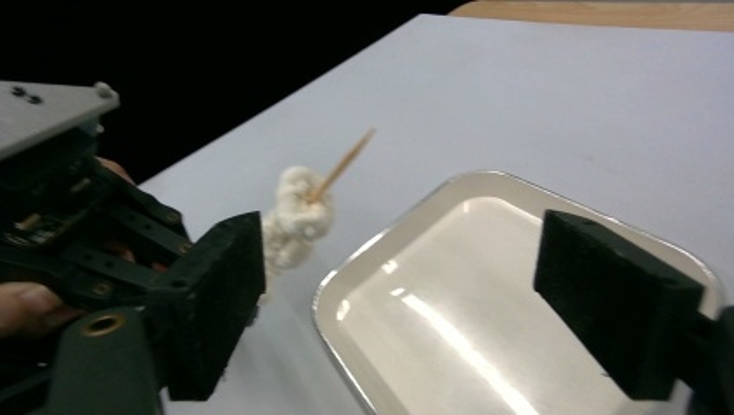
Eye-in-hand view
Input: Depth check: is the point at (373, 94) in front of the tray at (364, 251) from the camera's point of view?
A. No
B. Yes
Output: A. No
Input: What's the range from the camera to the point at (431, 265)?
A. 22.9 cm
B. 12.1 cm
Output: A. 22.9 cm
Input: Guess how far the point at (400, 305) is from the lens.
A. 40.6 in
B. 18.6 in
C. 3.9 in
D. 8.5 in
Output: D. 8.5 in
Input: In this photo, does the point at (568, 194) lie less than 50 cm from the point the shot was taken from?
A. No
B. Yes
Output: B. Yes
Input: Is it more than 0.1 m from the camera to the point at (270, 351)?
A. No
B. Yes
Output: B. Yes
